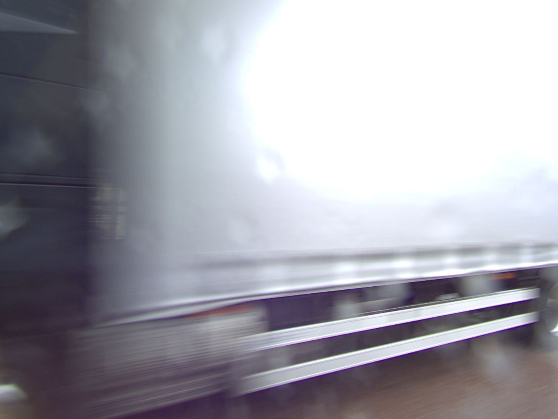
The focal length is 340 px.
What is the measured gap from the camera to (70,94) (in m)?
1.68

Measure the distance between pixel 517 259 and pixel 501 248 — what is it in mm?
195

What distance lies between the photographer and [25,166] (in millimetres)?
1584

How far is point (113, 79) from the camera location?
1750 millimetres

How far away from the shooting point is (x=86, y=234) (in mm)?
1689

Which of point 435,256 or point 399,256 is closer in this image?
point 399,256

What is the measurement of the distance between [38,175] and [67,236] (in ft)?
1.01

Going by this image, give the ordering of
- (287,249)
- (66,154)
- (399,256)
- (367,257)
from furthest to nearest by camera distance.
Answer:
(399,256) > (367,257) > (287,249) > (66,154)

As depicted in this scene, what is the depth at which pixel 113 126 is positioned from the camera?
178cm

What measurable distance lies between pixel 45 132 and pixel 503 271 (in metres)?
3.70

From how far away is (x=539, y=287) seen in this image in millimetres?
3614

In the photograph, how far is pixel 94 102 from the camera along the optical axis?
173 cm

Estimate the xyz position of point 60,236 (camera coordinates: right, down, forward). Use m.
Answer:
(-1.05, 0.12, 1.65)

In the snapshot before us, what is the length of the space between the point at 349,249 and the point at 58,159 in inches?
70.7

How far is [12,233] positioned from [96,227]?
0.34 meters

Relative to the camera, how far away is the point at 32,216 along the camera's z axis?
61.5 inches

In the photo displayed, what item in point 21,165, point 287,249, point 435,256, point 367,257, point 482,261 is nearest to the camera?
point 21,165

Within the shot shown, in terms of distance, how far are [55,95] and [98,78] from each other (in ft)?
0.70

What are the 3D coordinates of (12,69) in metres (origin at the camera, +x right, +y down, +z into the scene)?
(-1.19, -0.60, 1.54)

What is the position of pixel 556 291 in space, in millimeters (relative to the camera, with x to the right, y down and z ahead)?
(3151, 889, 3865)

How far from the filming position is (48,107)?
64.1 inches

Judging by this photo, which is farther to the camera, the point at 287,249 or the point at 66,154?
the point at 287,249

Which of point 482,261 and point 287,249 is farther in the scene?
point 482,261
